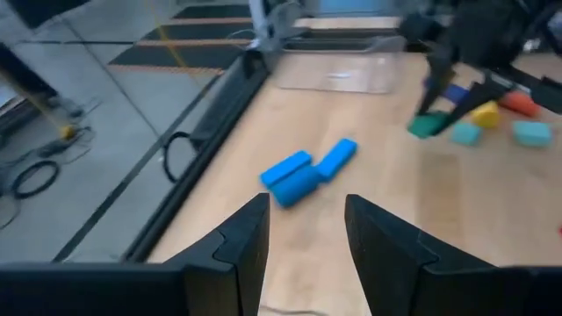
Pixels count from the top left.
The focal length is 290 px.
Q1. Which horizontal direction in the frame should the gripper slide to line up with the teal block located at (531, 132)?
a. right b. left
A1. a

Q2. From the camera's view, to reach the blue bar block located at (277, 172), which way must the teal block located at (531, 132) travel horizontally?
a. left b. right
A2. a

